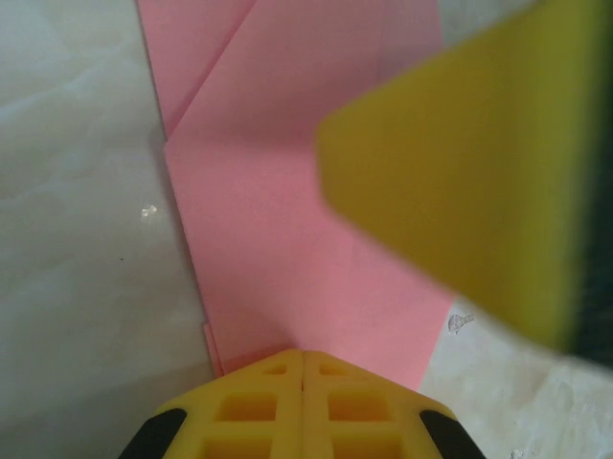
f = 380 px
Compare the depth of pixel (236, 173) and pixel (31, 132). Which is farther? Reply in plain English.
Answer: Of the pair pixel (236, 173) and pixel (31, 132), the one farther out is pixel (236, 173).
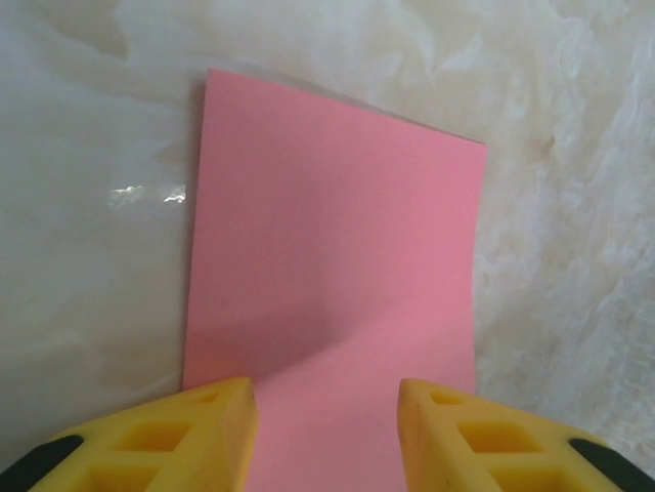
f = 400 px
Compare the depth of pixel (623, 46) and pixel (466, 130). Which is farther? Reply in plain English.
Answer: Of the pair pixel (623, 46) and pixel (466, 130), the one farther out is pixel (623, 46).
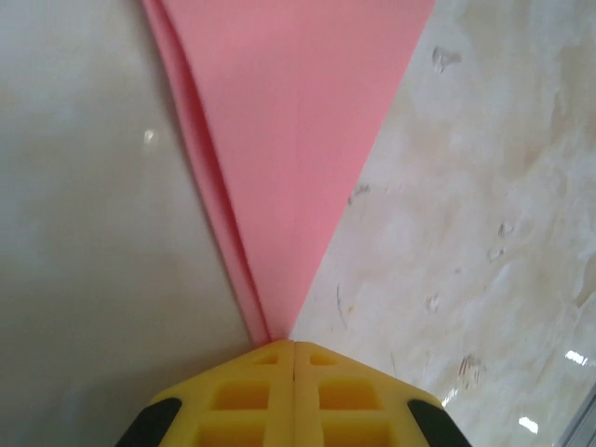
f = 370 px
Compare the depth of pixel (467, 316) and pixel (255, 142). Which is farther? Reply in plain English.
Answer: Of the pair pixel (467, 316) and pixel (255, 142), the one farther out is pixel (467, 316).
